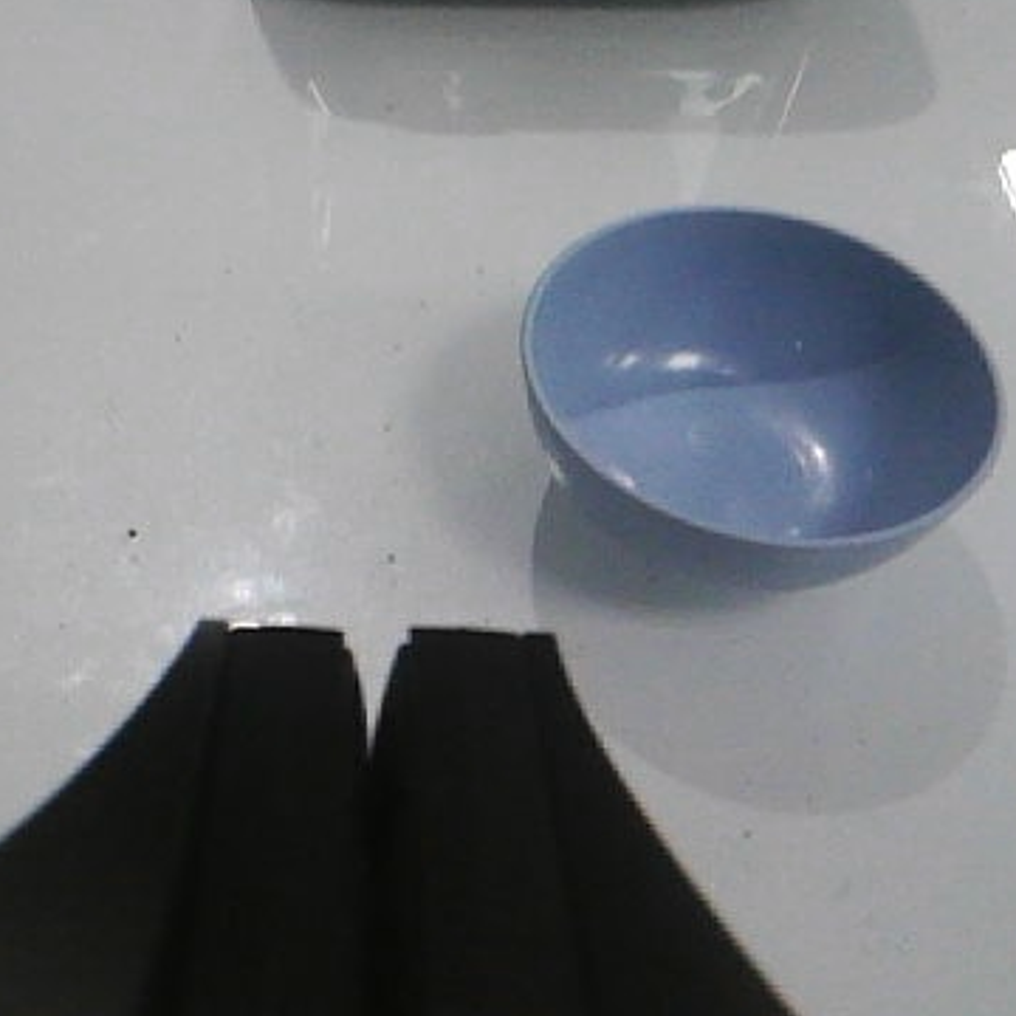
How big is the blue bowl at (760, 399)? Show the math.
Real size ≈ 13.1 cm
Edges: (524, 345), (995, 450)
Apparent size = √((995 - 524)² + (450 - 345)²) = 483 px
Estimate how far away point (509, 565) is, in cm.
41.2
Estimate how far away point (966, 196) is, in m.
0.530
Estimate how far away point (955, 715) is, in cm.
38.3
